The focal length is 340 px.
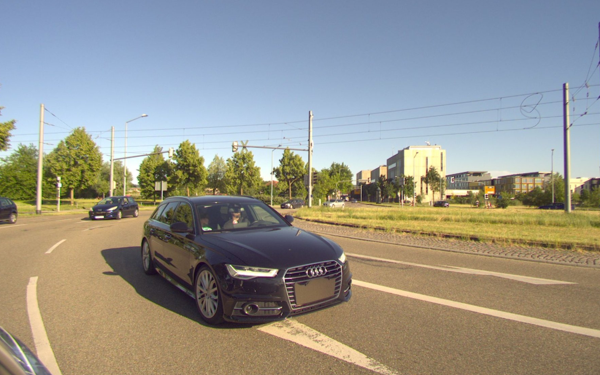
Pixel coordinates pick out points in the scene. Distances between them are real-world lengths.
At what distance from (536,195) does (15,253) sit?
259 feet

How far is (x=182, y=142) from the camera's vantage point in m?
46.9

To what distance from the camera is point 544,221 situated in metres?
15.8

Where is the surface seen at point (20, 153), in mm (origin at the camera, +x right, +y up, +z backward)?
(-50157, 5898, -58741)

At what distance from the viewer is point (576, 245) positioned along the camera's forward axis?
863 centimetres

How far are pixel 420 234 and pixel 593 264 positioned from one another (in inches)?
188

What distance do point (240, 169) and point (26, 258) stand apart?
4748cm

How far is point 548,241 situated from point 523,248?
107 centimetres

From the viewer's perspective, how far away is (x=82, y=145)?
4065 centimetres

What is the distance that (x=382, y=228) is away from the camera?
12.8m

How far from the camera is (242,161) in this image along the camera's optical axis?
56.2m

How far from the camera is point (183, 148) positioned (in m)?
45.9

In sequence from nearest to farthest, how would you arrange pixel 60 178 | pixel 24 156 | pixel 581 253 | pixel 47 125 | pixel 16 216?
pixel 581 253 → pixel 16 216 → pixel 47 125 → pixel 60 178 → pixel 24 156

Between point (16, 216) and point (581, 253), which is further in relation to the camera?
point (16, 216)

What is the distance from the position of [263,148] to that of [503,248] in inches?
945

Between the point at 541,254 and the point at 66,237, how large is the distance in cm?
1414

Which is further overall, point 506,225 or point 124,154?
point 124,154

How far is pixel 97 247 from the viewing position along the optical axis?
943cm

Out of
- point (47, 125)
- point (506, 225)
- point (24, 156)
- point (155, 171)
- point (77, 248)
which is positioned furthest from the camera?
point (24, 156)

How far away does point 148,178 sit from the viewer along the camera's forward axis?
161 ft

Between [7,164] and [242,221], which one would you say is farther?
[7,164]

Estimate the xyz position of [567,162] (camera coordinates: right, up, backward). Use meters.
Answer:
(17.13, 1.55, -22.31)

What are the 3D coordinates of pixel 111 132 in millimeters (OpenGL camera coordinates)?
(-19646, 5574, -34377)
